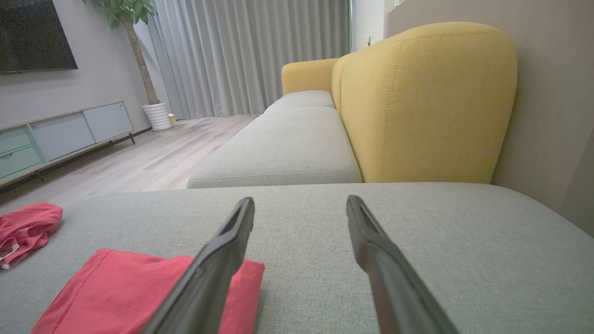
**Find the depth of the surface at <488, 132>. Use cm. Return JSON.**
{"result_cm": 51.4}

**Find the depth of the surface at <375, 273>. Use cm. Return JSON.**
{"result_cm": 7.5}

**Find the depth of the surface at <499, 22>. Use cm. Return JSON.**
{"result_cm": 53.6}

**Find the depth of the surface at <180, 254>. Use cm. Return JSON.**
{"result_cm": 33.2}

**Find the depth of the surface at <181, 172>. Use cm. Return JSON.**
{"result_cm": 172.3}

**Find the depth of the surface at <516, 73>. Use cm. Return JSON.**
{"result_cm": 46.5}

